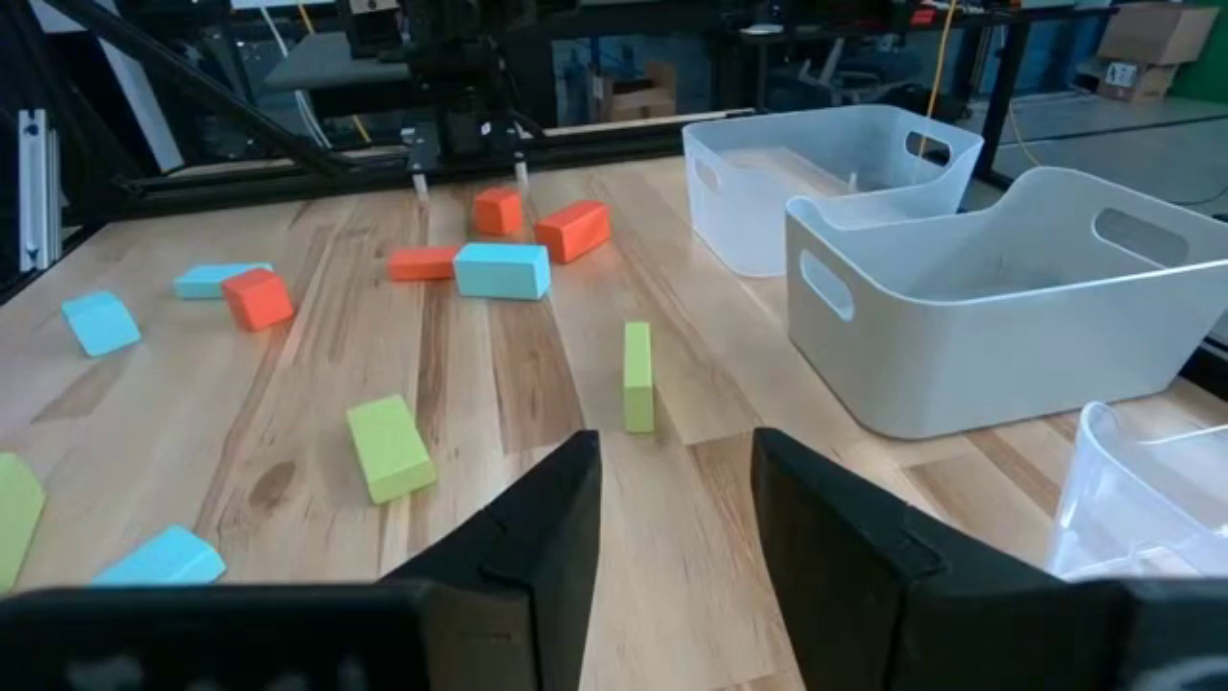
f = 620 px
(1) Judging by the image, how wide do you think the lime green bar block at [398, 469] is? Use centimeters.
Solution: 2.8 centimetres
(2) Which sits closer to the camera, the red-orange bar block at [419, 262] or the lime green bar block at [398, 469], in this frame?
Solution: the lime green bar block
